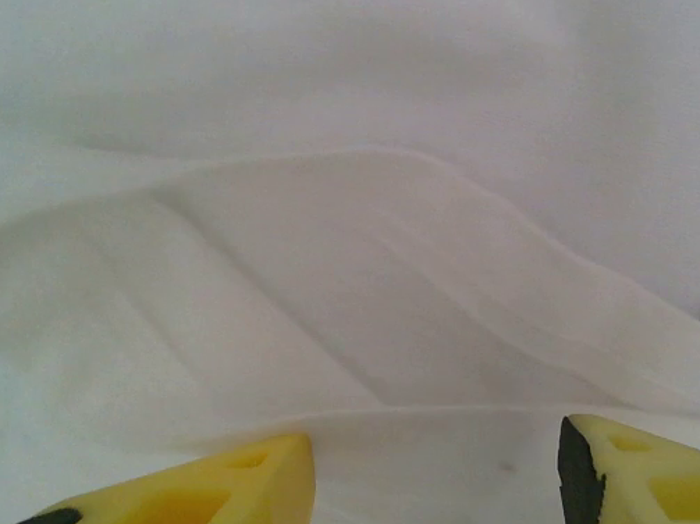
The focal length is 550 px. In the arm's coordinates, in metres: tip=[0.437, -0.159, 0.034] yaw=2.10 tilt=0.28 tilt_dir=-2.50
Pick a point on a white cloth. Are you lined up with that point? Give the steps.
White cloth: at (654, 78)
Spot straight below the gripper: (437, 400)
Gap right in the picture ≈ 0.039 m
Gap up in the picture ≈ 0.061 m
Picture right, in the arm's axes = (cos(yaw), sin(yaw)) = (cos(2.10), sin(2.10)) = (-0.505, 0.863)
Picture up, in the arm's axes = (-sin(yaw), cos(yaw)) = (-0.863, -0.505)
Move = gap right · picture right + gap up · picture up = 0.039 · (-0.505, 0.863) + 0.061 · (-0.863, -0.505) = (-0.072, 0.003) m
New position = tip + move = (0.437, -0.159) + (-0.072, 0.003) = (0.365, -0.156) m
Length of the move = √((-0.072)² + 0.003²) = 0.072 m
Lined up (within 0.02 m)? 0.072 ≥ 0.02, so no
